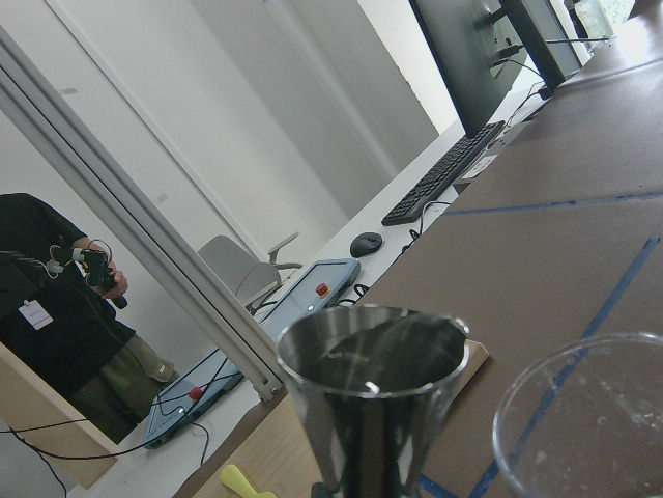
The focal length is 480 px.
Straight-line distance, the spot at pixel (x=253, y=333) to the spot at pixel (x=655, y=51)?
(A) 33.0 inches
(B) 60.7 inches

(A)

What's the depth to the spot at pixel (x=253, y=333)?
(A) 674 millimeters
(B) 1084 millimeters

(A)

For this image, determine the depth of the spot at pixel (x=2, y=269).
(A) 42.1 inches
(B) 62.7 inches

(A)

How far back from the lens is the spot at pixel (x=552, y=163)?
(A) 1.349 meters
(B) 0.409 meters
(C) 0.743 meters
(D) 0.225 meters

(C)

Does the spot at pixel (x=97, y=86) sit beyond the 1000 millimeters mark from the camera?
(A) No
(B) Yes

(B)

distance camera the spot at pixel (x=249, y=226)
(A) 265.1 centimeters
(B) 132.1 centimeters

(A)

